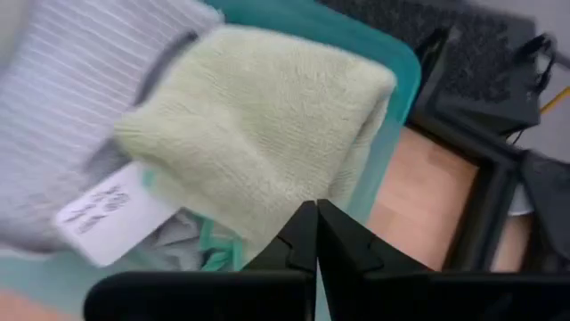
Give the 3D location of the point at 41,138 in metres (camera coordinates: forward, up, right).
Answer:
(0.160, 0.013, -0.137)

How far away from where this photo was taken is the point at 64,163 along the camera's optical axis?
15.6 cm

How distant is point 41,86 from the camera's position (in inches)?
6.71

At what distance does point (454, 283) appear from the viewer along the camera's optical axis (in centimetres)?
3.5

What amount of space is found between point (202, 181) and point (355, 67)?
9.1 centimetres

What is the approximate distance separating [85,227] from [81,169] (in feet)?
0.115

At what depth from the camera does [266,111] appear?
0.443 ft

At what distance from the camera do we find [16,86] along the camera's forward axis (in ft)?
0.552

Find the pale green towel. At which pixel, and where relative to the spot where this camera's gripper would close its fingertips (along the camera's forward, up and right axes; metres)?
(266, 142), offset (0.022, 0.028, -0.019)

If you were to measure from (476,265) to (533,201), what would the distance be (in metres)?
0.064

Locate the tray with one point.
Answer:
[391,72]

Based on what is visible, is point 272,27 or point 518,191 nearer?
point 272,27

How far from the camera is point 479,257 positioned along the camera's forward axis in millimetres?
194

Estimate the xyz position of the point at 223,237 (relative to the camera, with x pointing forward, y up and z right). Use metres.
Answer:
(0.147, -0.038, -0.032)

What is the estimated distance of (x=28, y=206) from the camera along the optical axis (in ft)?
0.490

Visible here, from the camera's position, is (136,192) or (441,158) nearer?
(136,192)

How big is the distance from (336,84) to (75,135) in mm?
148

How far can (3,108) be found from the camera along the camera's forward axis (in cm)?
16.3

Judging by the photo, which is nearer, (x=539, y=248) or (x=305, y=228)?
(x=305, y=228)
